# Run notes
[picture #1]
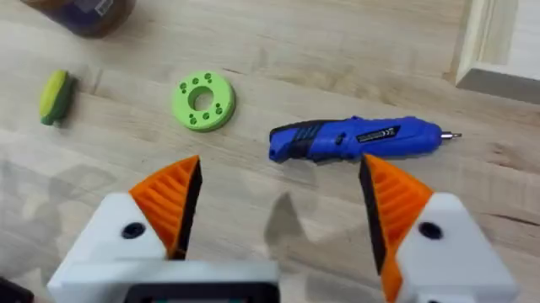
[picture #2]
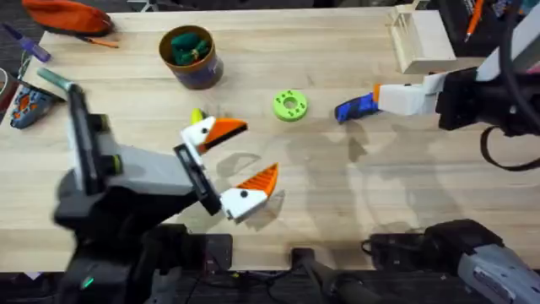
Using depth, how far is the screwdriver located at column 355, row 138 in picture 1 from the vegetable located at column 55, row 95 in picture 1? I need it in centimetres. About 44 centimeters.
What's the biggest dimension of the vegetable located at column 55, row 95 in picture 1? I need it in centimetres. About 9 centimeters.
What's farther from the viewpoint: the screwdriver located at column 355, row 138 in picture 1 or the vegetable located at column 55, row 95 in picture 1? The vegetable.
